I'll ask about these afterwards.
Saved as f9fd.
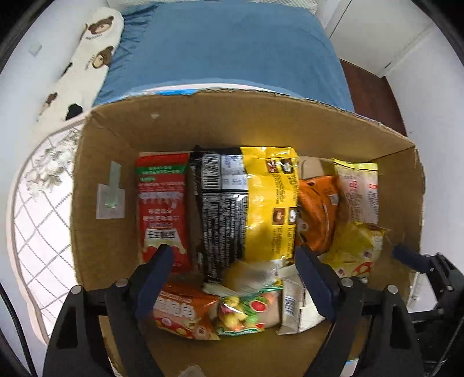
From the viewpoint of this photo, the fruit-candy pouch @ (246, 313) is 6.2 in away.
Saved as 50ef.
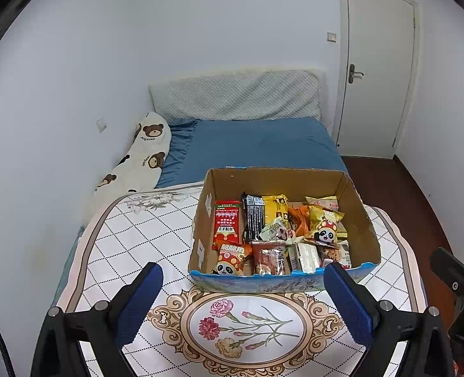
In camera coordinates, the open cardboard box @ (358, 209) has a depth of 14.3 in.
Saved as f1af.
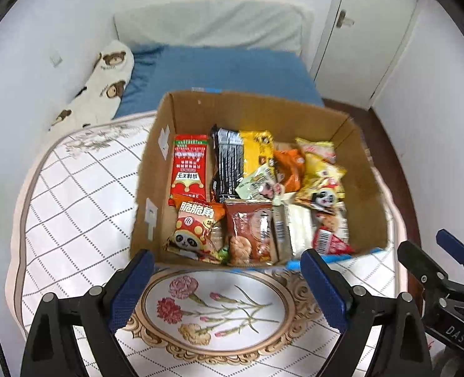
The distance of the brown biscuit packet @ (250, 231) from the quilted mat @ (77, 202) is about 11.6 in.
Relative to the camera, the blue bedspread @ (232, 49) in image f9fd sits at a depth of 22.8 in.
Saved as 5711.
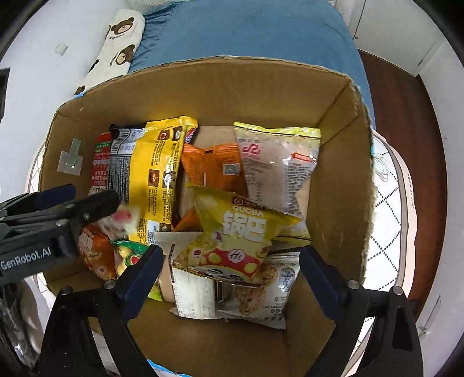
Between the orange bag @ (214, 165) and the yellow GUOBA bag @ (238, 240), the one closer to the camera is the yellow GUOBA bag.
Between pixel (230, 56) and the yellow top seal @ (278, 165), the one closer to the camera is pixel (230, 56).
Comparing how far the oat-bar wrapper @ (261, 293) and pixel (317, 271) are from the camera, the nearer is pixel (317, 271).
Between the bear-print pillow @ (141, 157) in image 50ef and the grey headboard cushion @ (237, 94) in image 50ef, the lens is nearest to the bear-print pillow.
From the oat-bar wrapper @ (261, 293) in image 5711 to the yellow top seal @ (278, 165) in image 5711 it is 4.8 in.
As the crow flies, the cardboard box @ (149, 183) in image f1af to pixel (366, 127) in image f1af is 84.7 in.
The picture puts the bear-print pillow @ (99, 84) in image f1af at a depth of 33.1 in.
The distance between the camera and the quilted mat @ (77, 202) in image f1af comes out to 10.1 in.
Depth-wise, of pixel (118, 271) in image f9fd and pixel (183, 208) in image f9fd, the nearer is pixel (118, 271) in image f9fd.
